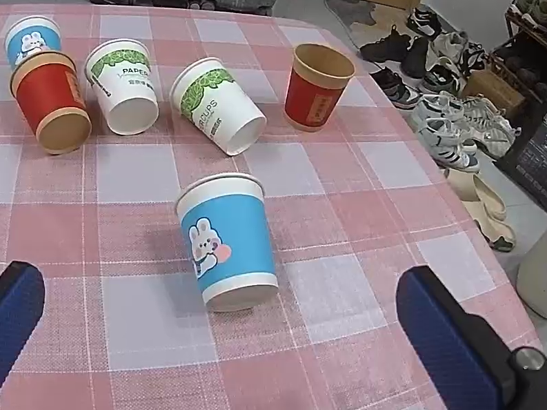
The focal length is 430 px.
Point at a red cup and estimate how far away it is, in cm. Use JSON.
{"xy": [319, 87], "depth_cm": 45.4}
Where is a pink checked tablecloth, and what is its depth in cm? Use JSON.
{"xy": [121, 373], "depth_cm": 25.3}
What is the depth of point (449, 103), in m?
1.373
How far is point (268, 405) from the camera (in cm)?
25.3
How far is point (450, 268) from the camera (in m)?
0.372
